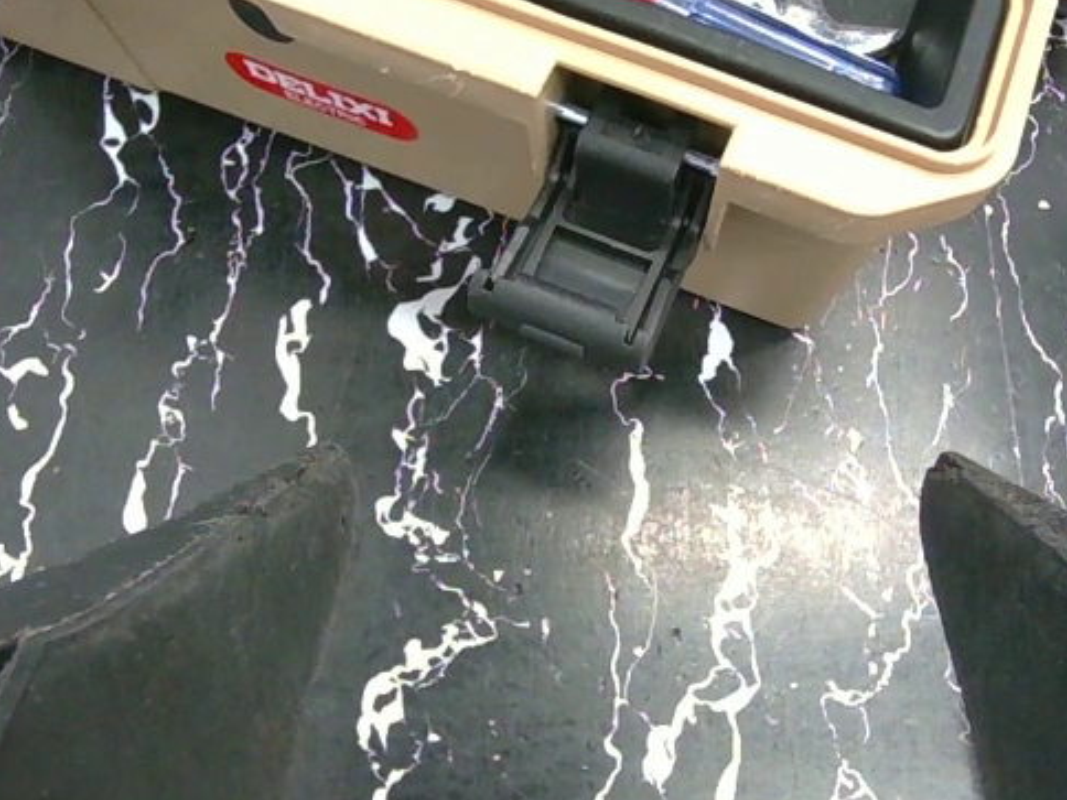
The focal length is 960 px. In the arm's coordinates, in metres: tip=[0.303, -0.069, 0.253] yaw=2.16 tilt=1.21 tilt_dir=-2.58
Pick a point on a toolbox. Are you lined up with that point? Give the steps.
Toolbox: pixel (704, 168)
Going straight down, the gripper lands at: (602, 597)
Error right in the image ≈ 0.022 m
Error up in the image ≈ 0.102 m
Image right, in the arm's axes = (cos(yaw), sin(yaw)) = (cos(2.16), sin(2.16)) = (-0.556, 0.831)
Image up, in the arm's axes = (-sin(yaw), cos(yaw)) = (-0.831, -0.556)
Move = error right · image right + error up · image up = 0.022 · (-0.556, 0.831) + 0.102 · (-0.831, -0.556) = (-0.097, -0.038) m
Target = tip + move = (0.303, -0.069) + (-0.097, -0.038) = (0.206, -0.107) m
Distance to move = √((-0.097)² + (-0.038)²) = 0.104 m
Lined up (within 0.02 m)? 0.104 ≥ 0.02, so no
